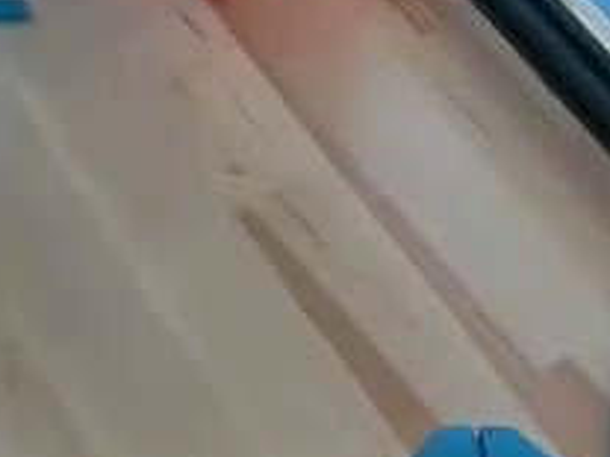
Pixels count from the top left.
The point at (414, 66) has a depth from the camera of 15.7 inches.
Ranking the point at (449, 86) and the point at (278, 420) by depth, the farther comes out as the point at (449, 86).
The range from the camera to the point at (366, 154) is 15.0 inches.
The point at (599, 234) lies at roughly 14.3 inches from the camera.
Measured from the camera, the point at (496, 390) is 13.2 inches away.
The point at (431, 358) lies at roughly 13.5 inches from the camera.
